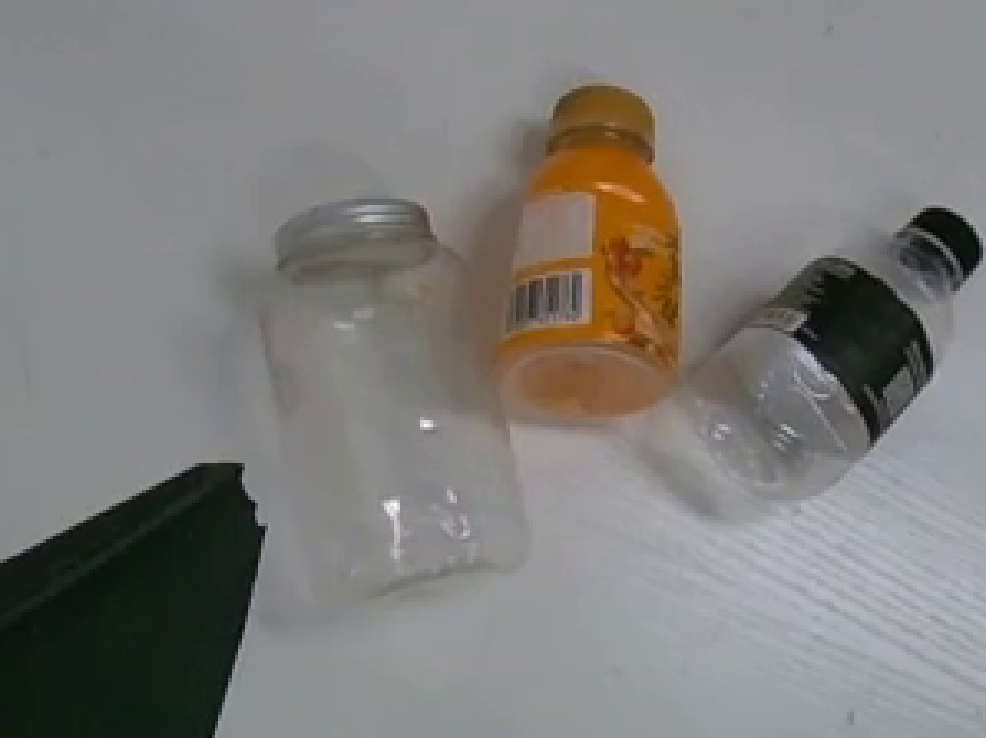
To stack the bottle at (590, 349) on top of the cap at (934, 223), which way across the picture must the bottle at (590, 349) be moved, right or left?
Right
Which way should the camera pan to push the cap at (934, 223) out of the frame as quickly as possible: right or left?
Left
